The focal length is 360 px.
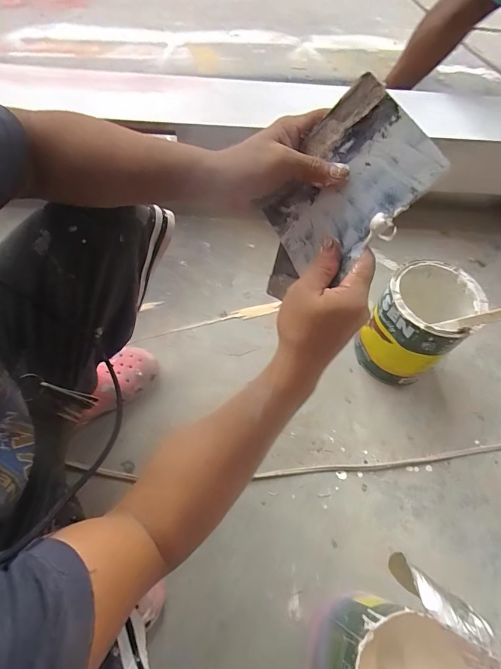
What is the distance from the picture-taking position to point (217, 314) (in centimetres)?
82.5

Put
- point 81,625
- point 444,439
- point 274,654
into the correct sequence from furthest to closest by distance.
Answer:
point 444,439, point 274,654, point 81,625

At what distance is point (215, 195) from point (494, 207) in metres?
0.99

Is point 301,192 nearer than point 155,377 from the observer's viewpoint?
Yes

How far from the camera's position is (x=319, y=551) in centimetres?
59.2

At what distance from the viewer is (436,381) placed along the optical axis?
0.76 m

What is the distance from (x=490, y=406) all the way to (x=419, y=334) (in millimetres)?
307

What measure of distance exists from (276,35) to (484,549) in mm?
2147

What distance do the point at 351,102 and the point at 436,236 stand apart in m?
0.87

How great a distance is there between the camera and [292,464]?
660 millimetres

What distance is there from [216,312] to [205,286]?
83 mm

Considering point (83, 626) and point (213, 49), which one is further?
point (213, 49)

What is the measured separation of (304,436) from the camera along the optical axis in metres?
0.69

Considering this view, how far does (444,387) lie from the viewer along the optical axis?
0.76 metres

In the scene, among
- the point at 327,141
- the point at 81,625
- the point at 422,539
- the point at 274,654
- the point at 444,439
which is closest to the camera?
the point at 81,625

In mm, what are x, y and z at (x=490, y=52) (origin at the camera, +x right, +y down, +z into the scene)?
(1348, -1586, 2001)

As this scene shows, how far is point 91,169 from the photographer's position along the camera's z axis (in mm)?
362

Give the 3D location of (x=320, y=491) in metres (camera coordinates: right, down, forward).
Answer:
(0.126, 0.282, 0.642)

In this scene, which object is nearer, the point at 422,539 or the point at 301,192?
the point at 301,192

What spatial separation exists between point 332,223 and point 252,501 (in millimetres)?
508

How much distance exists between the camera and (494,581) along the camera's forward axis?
595mm

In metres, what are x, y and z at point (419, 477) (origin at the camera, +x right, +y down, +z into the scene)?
(0.315, 0.266, 0.662)

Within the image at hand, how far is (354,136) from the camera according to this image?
0.29 m
